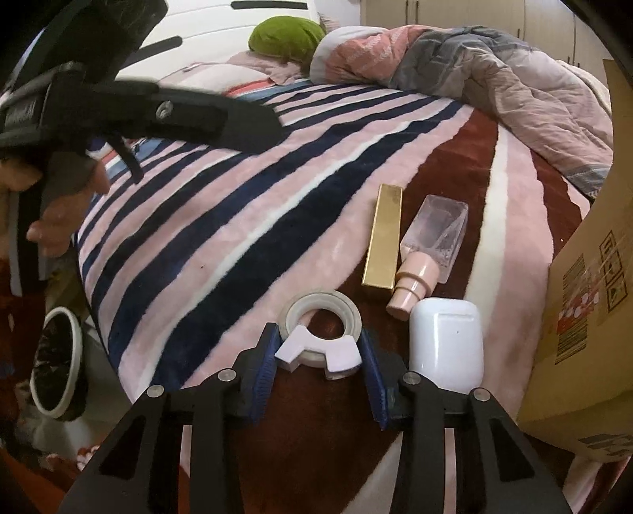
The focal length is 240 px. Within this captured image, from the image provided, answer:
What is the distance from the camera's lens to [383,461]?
0.085 metres

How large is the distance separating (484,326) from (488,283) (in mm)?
32

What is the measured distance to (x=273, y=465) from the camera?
87mm

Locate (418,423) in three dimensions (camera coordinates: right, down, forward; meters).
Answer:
(0.029, 0.044, 0.055)

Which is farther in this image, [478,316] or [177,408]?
[478,316]

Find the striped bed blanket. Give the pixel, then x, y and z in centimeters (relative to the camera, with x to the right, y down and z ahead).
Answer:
(221, 221), at (-7.8, -4.0, 18.8)

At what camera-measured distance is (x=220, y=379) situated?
7.4cm

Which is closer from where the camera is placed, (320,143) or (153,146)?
(320,143)

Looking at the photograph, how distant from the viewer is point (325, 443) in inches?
3.65

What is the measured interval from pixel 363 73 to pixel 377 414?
2.287 ft

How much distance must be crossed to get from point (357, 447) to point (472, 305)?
93 mm

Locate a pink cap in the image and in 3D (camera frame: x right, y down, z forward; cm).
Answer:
(419, 271), at (5.7, 0.1, 12.6)

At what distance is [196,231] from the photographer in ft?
0.603

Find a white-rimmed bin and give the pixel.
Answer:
(55,363)

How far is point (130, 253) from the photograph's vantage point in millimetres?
177

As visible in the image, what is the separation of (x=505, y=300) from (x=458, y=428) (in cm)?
10.2

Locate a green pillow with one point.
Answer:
(284, 38)

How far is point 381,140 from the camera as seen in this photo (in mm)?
259

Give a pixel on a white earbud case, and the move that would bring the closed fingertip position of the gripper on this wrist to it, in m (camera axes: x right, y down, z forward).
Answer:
(447, 339), offset (0.062, -0.003, -0.029)

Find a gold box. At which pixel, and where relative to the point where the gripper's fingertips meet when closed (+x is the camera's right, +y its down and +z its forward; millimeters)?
[383,237], offset (41, -57, 18)

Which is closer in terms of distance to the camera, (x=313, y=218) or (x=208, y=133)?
(x=208, y=133)

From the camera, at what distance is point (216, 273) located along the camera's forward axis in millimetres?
156

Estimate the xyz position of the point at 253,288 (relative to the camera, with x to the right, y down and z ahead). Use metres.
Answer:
(-0.038, 0.012, 0.147)
